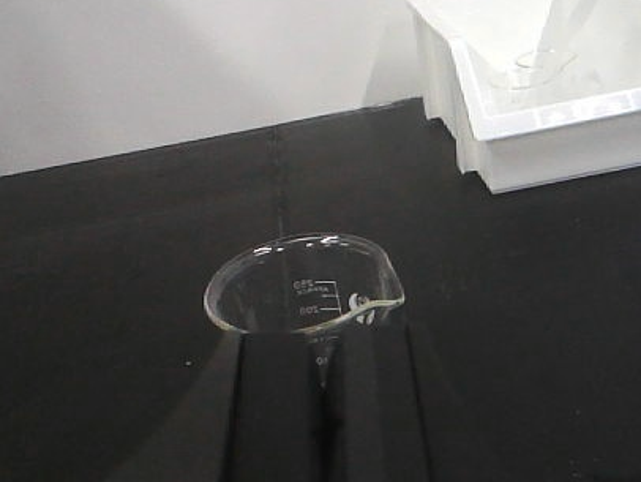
Along the camera's viewing axis, the spot at pixel x=518, y=432 is 0.362 m out.
Measured from the camera, the closer of the spot at pixel x=190, y=239 and the spot at pixel x=119, y=13 is the spot at pixel x=190, y=239.
The spot at pixel x=326, y=218 sits 0.593 m from the camera.
